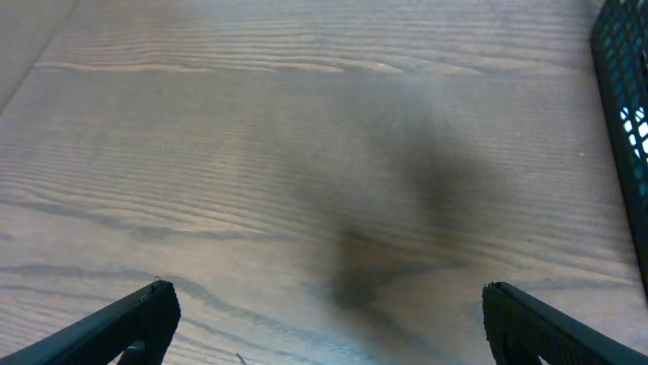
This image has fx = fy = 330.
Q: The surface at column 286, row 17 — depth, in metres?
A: 0.398
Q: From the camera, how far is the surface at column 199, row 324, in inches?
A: 10.4
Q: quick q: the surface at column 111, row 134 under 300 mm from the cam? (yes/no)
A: no
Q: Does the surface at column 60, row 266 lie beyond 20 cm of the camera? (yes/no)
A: yes
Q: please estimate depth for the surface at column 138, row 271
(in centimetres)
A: 29.5
